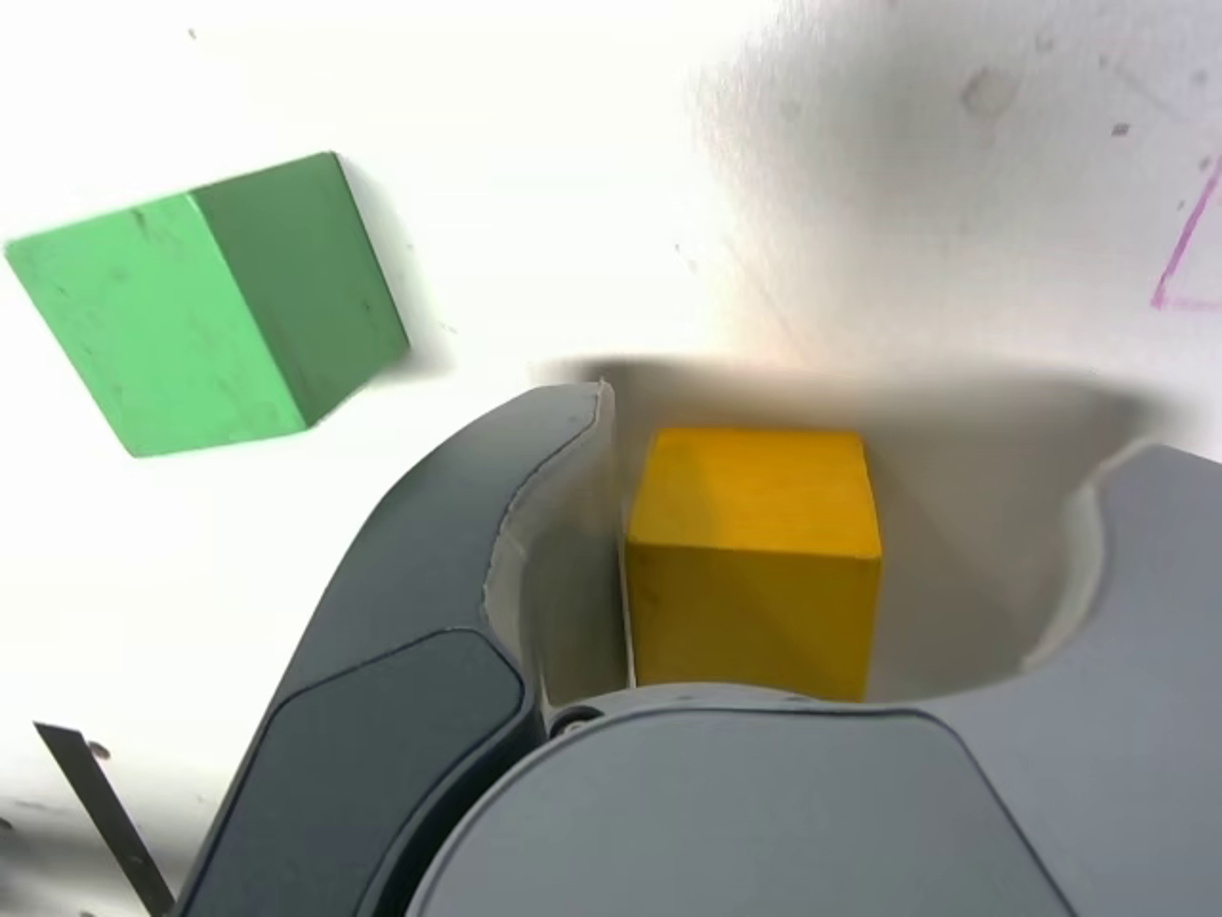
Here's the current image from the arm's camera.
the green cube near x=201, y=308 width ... 39 mm
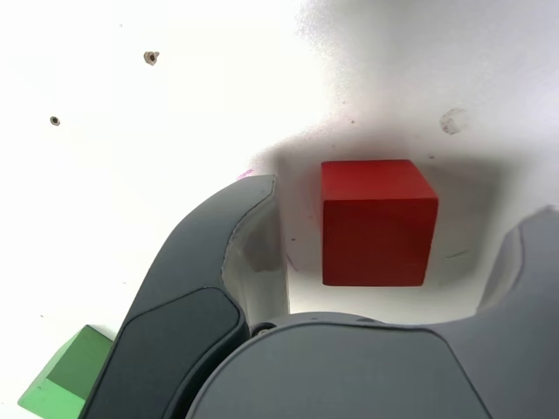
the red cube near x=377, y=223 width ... 40 mm
